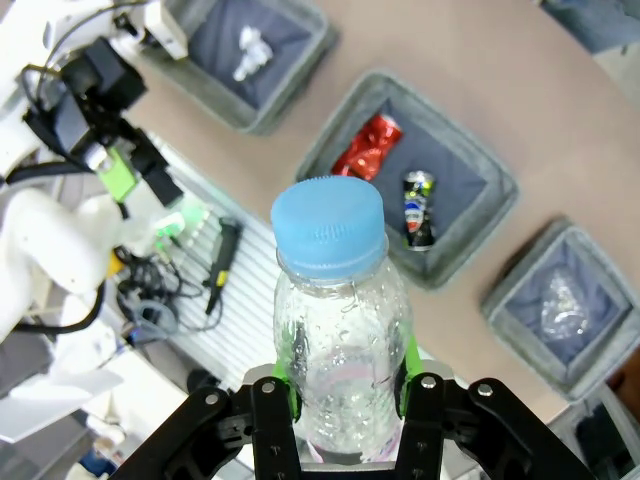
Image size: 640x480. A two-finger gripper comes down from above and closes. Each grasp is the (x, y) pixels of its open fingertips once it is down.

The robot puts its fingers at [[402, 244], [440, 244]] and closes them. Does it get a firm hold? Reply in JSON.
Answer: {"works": false, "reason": "off_balance"}

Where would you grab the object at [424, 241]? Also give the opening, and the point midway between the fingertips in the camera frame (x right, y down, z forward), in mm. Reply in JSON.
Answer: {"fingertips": [[399, 209], [438, 207]], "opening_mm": 61, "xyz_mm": [159, -64, 558]}

